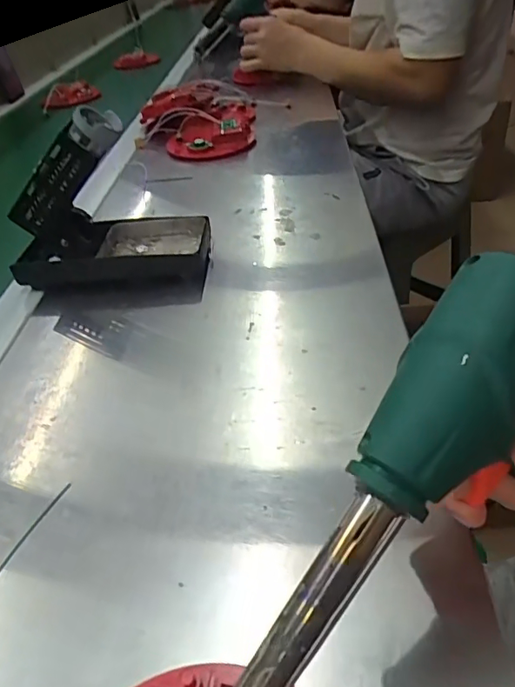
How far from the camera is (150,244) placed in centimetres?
48.8

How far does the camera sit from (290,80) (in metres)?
1.05

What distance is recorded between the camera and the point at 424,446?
0.14 metres

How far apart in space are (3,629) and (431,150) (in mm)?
1004

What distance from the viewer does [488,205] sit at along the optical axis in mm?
2040

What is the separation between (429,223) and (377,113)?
0.24 m

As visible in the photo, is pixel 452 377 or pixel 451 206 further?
pixel 451 206

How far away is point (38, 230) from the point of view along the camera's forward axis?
0.45m

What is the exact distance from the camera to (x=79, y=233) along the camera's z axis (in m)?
0.47

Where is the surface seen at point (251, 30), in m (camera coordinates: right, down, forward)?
(-0.013, -0.697, 1.132)

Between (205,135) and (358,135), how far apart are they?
454 millimetres

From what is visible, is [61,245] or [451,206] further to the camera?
[451,206]

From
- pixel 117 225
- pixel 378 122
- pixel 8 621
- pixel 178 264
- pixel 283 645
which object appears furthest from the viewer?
pixel 378 122

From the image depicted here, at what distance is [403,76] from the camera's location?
86.5 centimetres

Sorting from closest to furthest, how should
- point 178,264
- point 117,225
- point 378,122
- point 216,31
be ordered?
1. point 178,264
2. point 117,225
3. point 378,122
4. point 216,31

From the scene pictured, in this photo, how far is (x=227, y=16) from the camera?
4.018 feet

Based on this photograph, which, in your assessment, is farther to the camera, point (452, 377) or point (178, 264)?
point (178, 264)

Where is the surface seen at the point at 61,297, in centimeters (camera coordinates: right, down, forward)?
(-17.9, -4.2, 46.6)

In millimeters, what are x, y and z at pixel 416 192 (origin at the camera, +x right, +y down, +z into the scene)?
(311, -295, 996)

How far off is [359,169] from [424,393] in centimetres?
97.9

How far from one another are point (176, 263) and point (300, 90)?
2.550ft

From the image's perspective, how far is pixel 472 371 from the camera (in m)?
0.15

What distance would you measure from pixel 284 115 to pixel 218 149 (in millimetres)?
265
